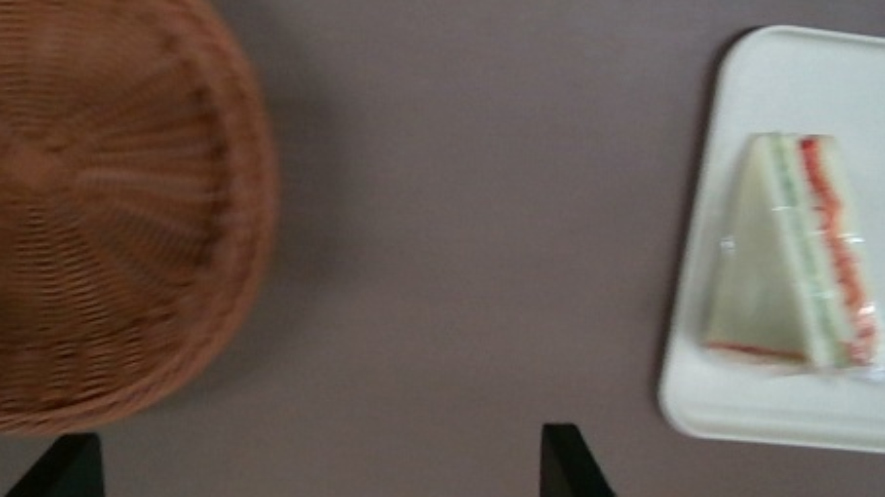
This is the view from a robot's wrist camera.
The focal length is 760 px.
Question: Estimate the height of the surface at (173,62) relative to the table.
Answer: Its height is 0.8 inches.

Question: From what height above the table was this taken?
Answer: The camera is at 17.8 inches.

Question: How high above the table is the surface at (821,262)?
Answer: Its height is 2.7 inches.

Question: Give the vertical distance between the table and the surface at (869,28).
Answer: It's 0.0 inches up.

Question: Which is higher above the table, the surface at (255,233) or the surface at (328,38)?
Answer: It's the surface at (255,233).

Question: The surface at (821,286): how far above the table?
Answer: Its height is 3.2 inches.

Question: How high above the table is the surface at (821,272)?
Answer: It's 2.9 inches up.

